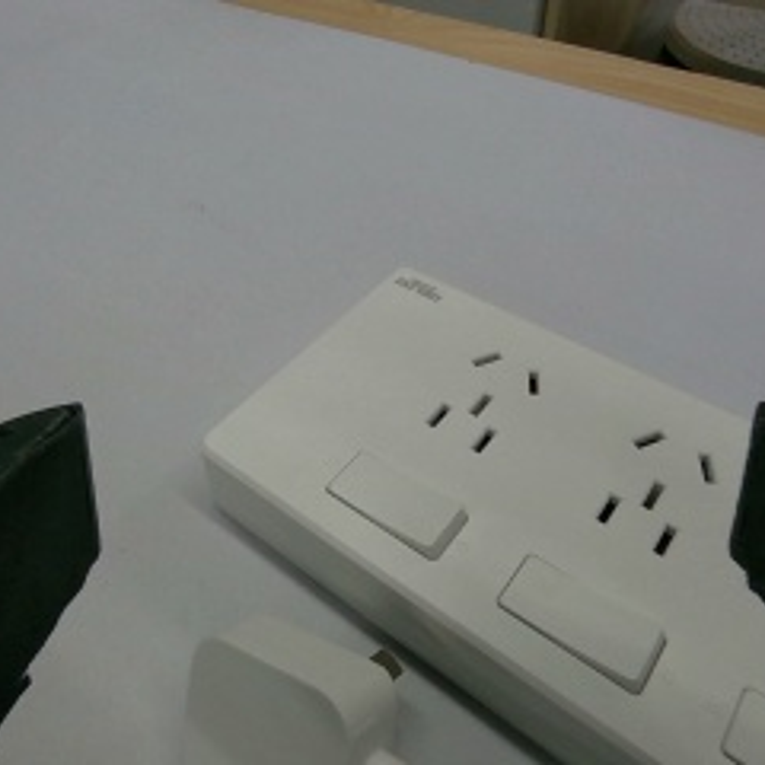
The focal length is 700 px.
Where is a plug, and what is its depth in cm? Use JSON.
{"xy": [291, 696], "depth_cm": 11.3}
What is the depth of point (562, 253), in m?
0.247
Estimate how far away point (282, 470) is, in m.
0.160
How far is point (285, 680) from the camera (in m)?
0.114
